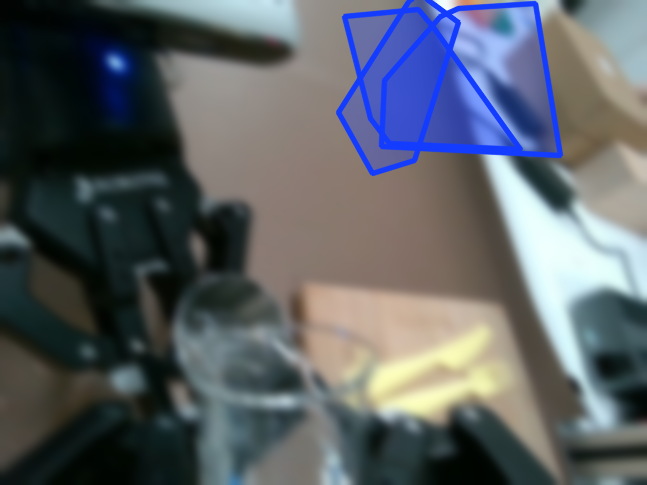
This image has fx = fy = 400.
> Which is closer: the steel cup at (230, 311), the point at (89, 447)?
point at (89, 447)
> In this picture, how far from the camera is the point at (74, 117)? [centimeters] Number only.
13.4
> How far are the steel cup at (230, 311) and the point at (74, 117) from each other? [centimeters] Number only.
9.0
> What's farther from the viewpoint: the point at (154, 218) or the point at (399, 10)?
point at (399, 10)
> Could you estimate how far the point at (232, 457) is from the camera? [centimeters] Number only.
9.1
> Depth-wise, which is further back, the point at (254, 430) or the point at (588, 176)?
point at (588, 176)
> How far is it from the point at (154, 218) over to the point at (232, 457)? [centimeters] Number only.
9.7
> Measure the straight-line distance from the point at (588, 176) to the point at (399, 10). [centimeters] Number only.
46.2
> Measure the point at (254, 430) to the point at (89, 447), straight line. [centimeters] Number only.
3.9
